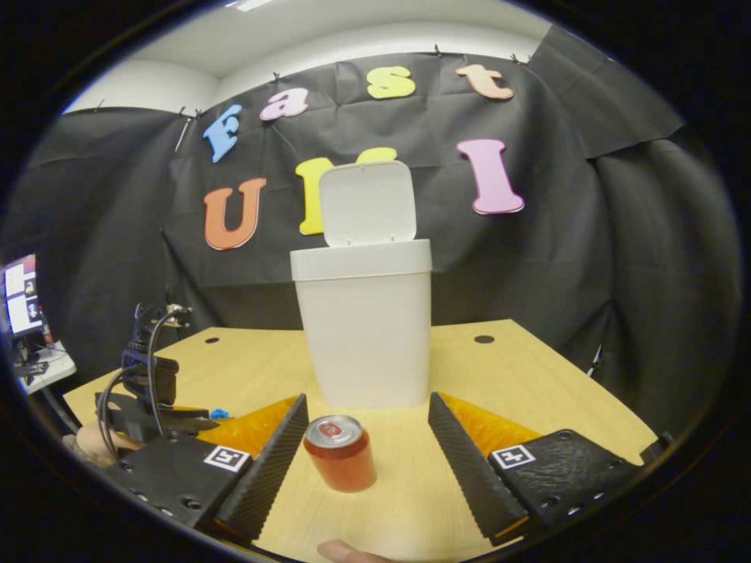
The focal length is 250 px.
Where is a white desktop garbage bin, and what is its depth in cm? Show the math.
Location: (364, 278)
Edge pixels: (296, 291), (429, 282)
Apparent span = sqrt((429 - 296)^2 + (291 - 282)^2) = 133 px
Physical span: about 18.4 cm
Depth = focal length * physical span / apparent span = 250 * 18.4 / 133 = 34.6 cm
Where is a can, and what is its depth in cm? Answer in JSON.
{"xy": [336, 436], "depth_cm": 18.2}
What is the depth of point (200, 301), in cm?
90.0
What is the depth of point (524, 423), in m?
0.266
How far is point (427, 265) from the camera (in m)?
0.324
